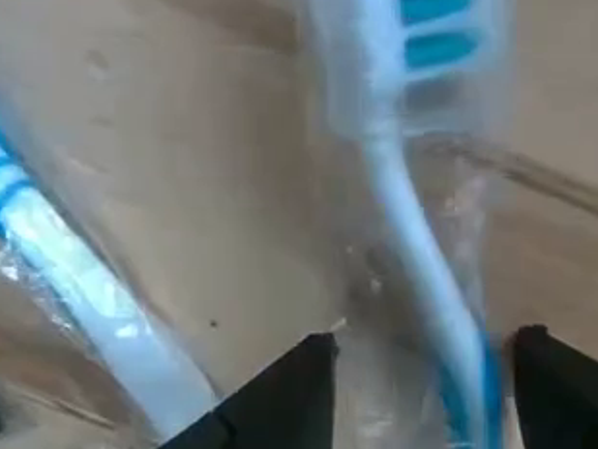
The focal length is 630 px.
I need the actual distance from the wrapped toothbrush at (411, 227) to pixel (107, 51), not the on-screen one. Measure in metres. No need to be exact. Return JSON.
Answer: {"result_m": 0.05}
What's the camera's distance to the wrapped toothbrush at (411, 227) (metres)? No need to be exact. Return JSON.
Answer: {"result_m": 0.09}
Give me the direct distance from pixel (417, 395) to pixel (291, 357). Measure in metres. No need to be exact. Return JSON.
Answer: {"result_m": 0.03}
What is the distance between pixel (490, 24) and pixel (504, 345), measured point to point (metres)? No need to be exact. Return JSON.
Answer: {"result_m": 0.05}
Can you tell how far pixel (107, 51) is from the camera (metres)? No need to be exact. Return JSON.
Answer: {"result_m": 0.09}
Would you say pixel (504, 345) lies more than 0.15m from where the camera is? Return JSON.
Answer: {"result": false}
